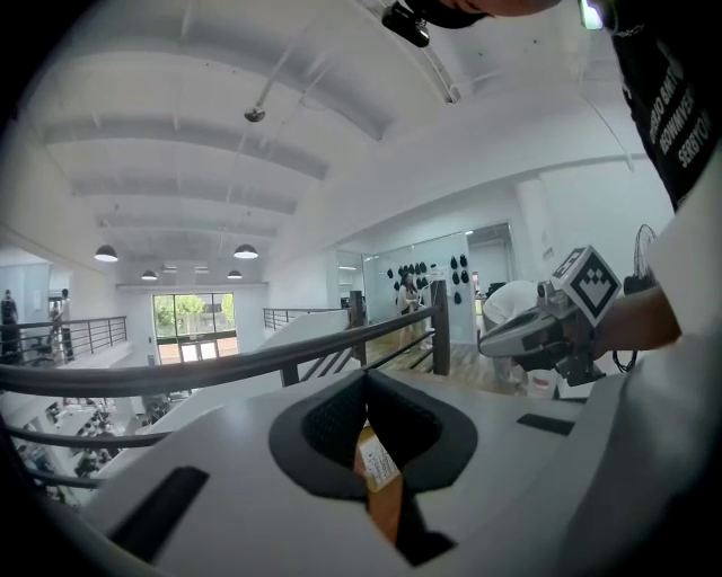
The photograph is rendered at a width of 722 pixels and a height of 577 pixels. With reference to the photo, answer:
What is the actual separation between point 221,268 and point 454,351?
7.043 meters

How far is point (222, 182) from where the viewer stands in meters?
2.635

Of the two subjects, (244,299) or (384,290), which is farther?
(244,299)

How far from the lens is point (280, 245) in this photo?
15.772 ft

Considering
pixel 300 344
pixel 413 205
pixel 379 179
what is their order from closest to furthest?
pixel 300 344
pixel 413 205
pixel 379 179

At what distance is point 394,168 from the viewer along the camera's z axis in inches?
81.42

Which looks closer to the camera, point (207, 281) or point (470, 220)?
point (470, 220)

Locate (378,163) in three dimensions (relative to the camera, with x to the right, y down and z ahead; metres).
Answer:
(0.219, -1.869, 2.236)

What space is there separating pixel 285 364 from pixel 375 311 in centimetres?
422.6

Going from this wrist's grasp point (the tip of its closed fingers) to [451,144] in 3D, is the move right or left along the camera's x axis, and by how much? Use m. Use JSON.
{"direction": "right", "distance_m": 1.005}

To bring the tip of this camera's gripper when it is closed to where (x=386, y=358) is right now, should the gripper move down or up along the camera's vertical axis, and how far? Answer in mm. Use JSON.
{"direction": "down", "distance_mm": 378}

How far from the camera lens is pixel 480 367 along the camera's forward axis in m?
2.064

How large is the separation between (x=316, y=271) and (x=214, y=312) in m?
4.771

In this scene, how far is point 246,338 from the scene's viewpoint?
5.594 m

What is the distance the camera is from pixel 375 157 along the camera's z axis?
227.2 centimetres

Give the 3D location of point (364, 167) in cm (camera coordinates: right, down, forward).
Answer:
(1.6, -195.4, 242.7)

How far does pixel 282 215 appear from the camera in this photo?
4323 mm

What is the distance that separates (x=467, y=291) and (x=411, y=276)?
4.417 ft

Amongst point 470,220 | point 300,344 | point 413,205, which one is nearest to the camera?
point 300,344

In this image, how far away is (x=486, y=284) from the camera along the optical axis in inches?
218.66

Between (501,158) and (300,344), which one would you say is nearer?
(300,344)

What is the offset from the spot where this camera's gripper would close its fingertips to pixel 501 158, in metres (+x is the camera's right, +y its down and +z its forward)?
(1.358, -1.343, 1.059)

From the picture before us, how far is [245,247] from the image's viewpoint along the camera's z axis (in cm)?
314.6

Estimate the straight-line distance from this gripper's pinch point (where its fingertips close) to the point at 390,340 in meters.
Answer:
4.258

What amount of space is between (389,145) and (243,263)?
18.942 feet

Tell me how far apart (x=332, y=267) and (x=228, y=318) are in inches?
195.31

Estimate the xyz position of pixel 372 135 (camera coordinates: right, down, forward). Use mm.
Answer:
(132, -2266, 2039)
